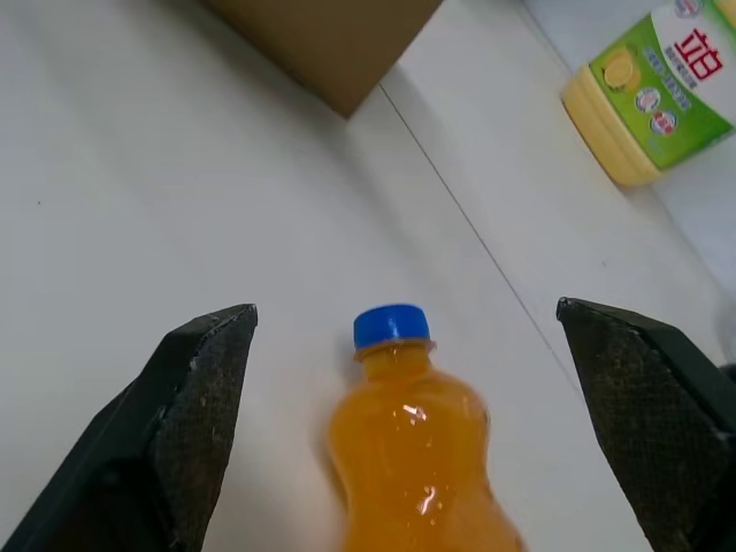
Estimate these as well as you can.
- the spot at pixel [96, 96] compared to the orange bottle near [413, 443], nearer: the orange bottle near [413, 443]
- nearer item, the spot at pixel [557, 137] vs the spot at pixel [360, 182]: the spot at pixel [360, 182]
- the spot at pixel [96, 140] distance from lens: 16.7 centimetres
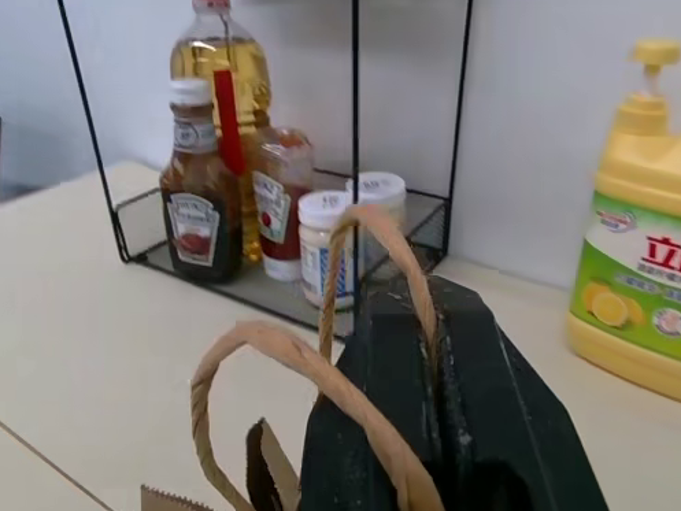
- the spot at pixel [365, 318] compared to the spot at pixel [680, 308], nearer: the spot at pixel [365, 318]
- nearer item, the spot at pixel [610, 107] vs the spot at pixel [440, 354]: the spot at pixel [440, 354]
- the spot at pixel [500, 129] distance from lens: 50.5 centimetres
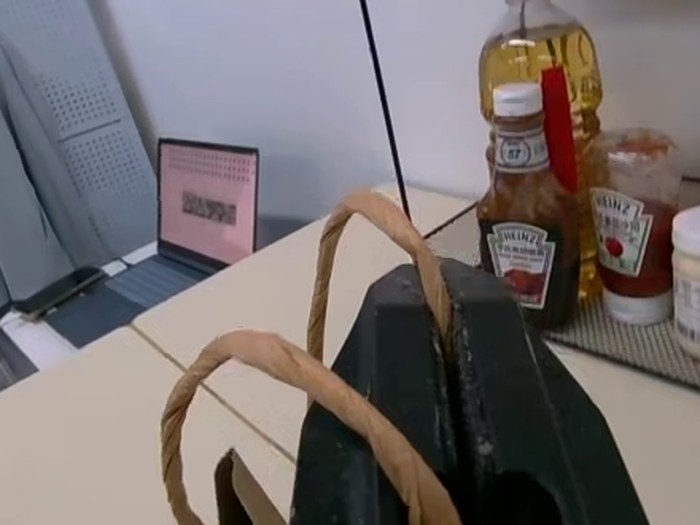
- the spot at pixel [511, 77] compared to the spot at pixel [489, 342], nearer: the spot at pixel [489, 342]
- nearer item, the spot at pixel [115, 107] vs the spot at pixel [31, 326]: the spot at pixel [31, 326]
- the spot at pixel [10, 264] distance from lens: 129.0 centimetres
